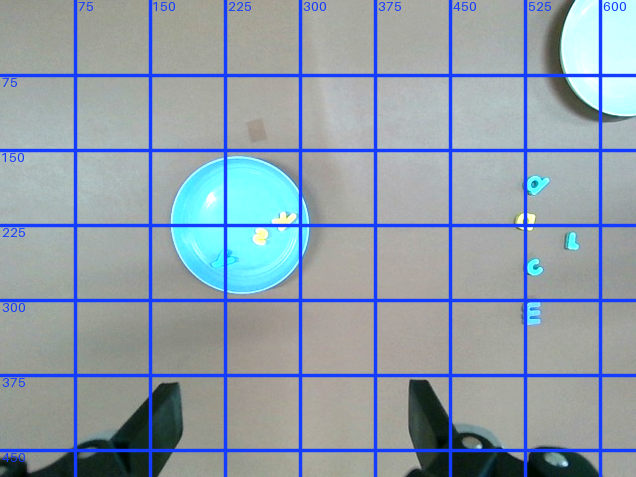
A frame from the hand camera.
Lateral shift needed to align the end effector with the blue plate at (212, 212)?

Estimate: 14.9 cm left.

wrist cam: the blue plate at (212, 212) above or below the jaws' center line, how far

It's 7.0 cm up.

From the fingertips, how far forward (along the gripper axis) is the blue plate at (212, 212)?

40.9 cm along the approach axis.

